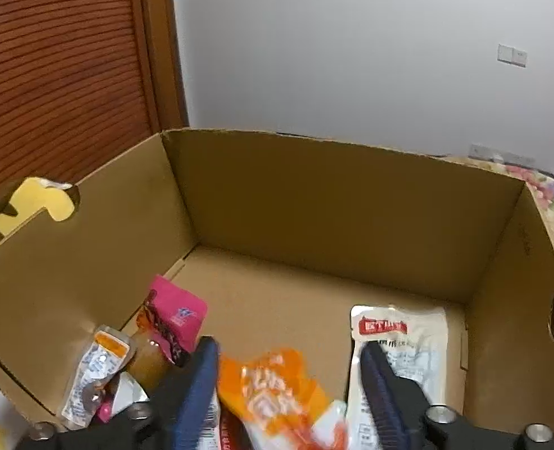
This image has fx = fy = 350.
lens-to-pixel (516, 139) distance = 1.57 m
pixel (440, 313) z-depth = 0.25 m
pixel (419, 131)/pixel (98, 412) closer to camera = pixel (98, 412)
